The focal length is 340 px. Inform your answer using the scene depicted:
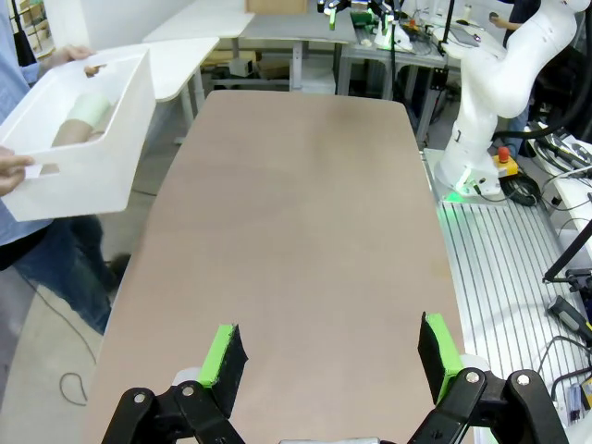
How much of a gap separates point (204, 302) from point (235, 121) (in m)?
0.593

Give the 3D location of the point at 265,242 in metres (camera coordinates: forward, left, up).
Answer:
(0.656, 0.045, -0.026)

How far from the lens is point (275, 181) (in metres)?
0.783

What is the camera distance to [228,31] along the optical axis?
1625 mm

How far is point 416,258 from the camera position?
670 mm

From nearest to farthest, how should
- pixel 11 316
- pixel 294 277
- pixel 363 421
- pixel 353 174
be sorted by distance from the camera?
pixel 363 421
pixel 294 277
pixel 353 174
pixel 11 316

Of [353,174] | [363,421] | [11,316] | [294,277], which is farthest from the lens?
[11,316]

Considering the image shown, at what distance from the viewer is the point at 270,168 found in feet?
2.669

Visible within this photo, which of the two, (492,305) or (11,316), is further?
(11,316)

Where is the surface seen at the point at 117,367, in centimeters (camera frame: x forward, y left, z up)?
(45.0, 26.9, -21.8)

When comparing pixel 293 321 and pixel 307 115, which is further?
pixel 307 115

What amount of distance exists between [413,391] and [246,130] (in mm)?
774

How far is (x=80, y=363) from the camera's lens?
1.161 metres

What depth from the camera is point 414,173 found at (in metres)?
0.875

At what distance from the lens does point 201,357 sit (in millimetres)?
486

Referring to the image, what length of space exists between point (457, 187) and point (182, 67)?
1137 millimetres

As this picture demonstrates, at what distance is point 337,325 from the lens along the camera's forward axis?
0.552m

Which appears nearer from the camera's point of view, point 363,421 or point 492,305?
point 363,421

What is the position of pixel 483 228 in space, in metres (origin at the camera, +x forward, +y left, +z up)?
(0.899, -0.587, 0.001)

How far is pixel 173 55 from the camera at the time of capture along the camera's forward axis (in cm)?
132.5

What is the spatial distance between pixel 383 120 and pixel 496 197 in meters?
0.462

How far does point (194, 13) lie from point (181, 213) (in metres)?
1.985

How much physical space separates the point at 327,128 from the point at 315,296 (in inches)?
23.15
